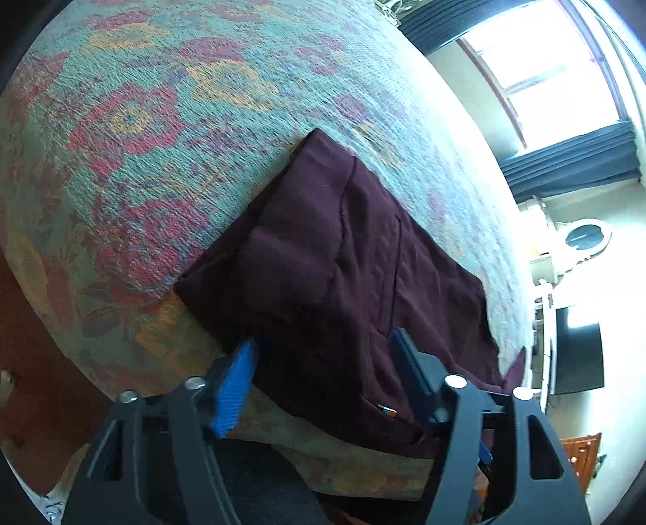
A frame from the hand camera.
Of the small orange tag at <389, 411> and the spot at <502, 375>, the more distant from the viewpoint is the spot at <502, 375>.
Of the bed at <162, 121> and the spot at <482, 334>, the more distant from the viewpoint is the spot at <482, 334>.
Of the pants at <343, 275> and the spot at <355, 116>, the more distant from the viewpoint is the spot at <355, 116>.
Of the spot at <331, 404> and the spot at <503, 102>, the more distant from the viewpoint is the spot at <503, 102>.
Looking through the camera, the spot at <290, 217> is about 13 centimetres away.
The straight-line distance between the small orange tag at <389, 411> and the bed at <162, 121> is 22 centimetres.
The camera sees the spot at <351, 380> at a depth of 12 centimetres.
